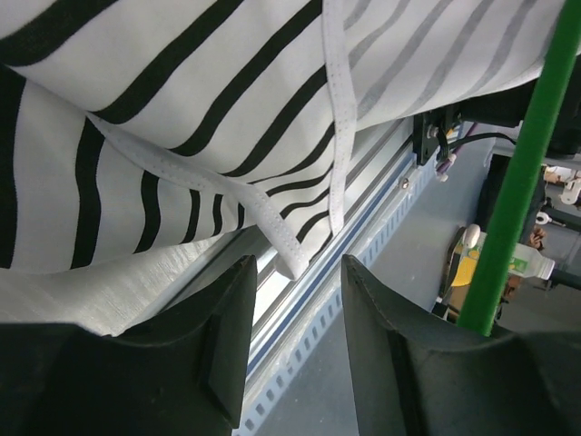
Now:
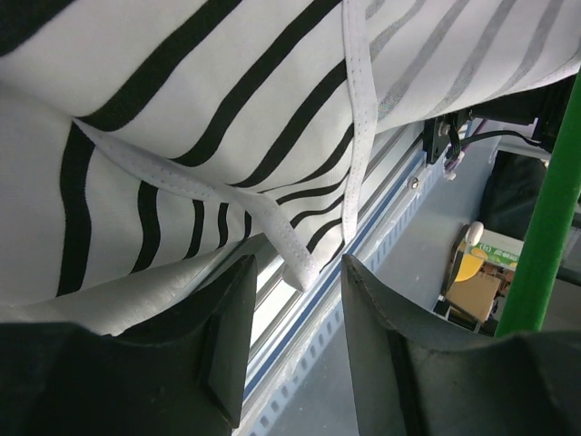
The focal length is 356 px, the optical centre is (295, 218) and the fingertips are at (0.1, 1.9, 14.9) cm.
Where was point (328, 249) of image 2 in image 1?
[317, 240]
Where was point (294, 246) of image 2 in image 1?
[284, 236]
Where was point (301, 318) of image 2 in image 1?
[295, 309]
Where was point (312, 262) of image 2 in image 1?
[302, 252]
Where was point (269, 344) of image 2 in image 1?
[263, 334]
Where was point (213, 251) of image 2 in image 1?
[208, 238]
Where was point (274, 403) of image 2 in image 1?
[269, 392]
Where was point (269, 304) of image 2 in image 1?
[263, 294]
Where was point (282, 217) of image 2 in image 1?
[272, 208]
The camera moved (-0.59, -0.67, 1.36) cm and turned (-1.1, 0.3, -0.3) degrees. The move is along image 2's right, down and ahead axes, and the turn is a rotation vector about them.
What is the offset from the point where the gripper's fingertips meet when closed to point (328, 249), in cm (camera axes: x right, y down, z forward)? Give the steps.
In image 1: (317, 240)
Lens distortion: small
Corrected for the turn = (317, 240) rotated by (1.1, -0.3, 0.3) degrees = (315, 233)
Parallax in y = 233 - 249 = -16 px
Pixels from centre = 233 - 218 = 15 px
Depth = (focal length * move down - pixels from centre * move ahead) / parallax = (356 * (-0.67) - 15 * 1.36) / (-16) = (-238.52 - 20.4) / (-16) = -258.92 / (-16) = 16.2 cm
Right of the camera = (x - centre x) * depth / focal length = (328 - 295) * 16.2 / 356 = 1.5 cm
Down from the camera = (y - centre y) * depth / focal length = (249 - 218) * 16.2 / 356 = 1.4 cm
Offset = (right, down, depth) - fingertips = (1.5, 1.4, 16.2) - (0.1, 1.9, 14.9) = (1.4, -0.5, 1.3) cm
If I closed now, would that point be between the fingertips? maybe
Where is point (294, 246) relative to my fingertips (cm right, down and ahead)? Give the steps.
In image 1: (284, 236)
Lens distortion: small
Corrected for the turn = (284, 236) rotated by (1.1, -0.3, 0.3) degrees = (282, 229)
Parallax in y = 229 - 246 = -17 px
Pixels from centre = 229 - 218 = 11 px
Depth = (focal length * move down - pixels from centre * move ahead) / parallax = (356 * (-0.67) - 11 * 1.36) / (-17) = (-238.52 - 14.96) / (-17) = -253.48 / (-17) = 14.9 cm
Right of the camera = (x - centre x) * depth / focal length = (294 - 295) * 14.9 / 356 = 0.0 cm
Down from the camera = (y - centre y) * depth / focal length = (246 - 218) * 14.9 / 356 = 1.2 cm
Offset = (right, down, depth) - fingertips = (0.0, 1.2, 14.9) - (0.1, 1.9, 14.9) = (-0.1, -0.7, 0.0) cm
If I closed now, would that point be between the fingertips? maybe
